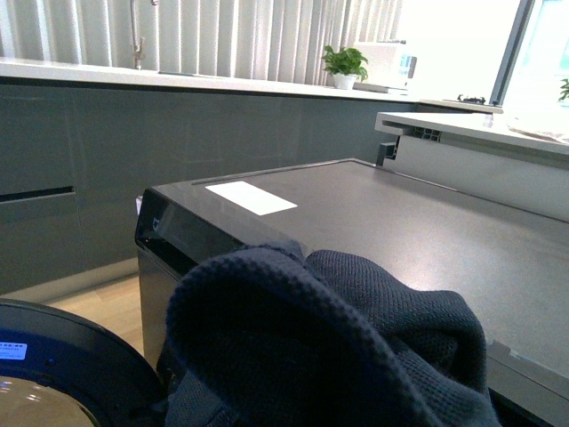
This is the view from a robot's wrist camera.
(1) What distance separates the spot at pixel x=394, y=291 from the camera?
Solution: Maybe 7.5 centimeters.
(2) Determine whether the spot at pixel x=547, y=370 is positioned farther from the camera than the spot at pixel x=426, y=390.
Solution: Yes
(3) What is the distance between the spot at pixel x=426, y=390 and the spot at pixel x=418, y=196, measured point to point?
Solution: Somewhere around 64.4 centimeters.
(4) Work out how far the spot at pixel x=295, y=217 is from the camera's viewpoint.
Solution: 47.8 centimeters from the camera.
